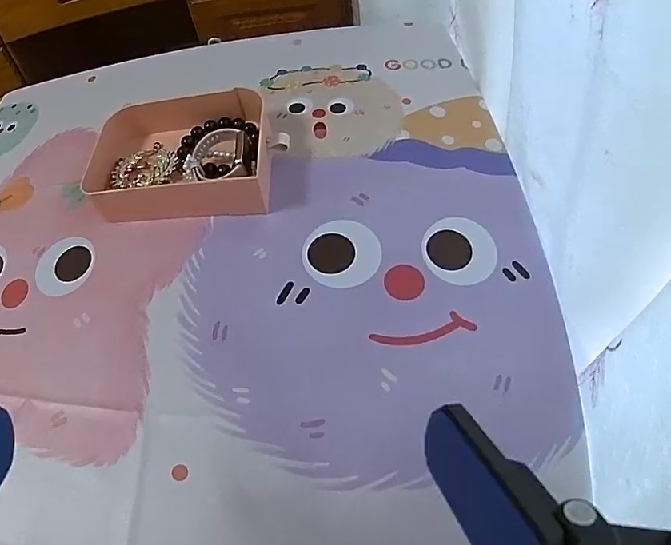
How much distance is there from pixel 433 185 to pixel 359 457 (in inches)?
9.99

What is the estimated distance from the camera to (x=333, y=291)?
1.311 feet

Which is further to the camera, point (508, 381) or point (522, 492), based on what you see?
point (508, 381)

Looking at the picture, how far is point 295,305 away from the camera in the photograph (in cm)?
39.5

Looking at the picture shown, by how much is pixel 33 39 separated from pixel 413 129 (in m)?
1.15

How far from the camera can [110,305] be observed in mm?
400

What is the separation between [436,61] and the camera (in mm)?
557

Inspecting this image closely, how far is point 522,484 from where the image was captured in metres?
0.09

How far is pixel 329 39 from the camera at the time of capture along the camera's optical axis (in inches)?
23.32

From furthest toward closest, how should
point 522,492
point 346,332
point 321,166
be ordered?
point 321,166, point 346,332, point 522,492

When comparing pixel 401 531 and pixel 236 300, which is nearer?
pixel 401 531

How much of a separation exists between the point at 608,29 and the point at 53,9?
113.3cm

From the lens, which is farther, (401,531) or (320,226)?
(320,226)

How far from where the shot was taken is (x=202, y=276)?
1.355 ft

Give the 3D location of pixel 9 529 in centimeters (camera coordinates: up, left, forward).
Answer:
(-21.6, 25.0, 29.1)

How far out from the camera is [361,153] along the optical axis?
1.572ft

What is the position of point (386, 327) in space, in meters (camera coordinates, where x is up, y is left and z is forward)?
(-0.042, -0.041, 0.382)

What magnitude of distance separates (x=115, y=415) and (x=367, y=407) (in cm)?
19.6

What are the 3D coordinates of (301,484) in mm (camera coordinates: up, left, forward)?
(-148, 19, 321)

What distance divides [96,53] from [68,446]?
4.615 ft

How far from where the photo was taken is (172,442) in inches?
13.26

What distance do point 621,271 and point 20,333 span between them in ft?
1.63

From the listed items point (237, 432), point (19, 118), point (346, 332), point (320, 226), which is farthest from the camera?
point (19, 118)
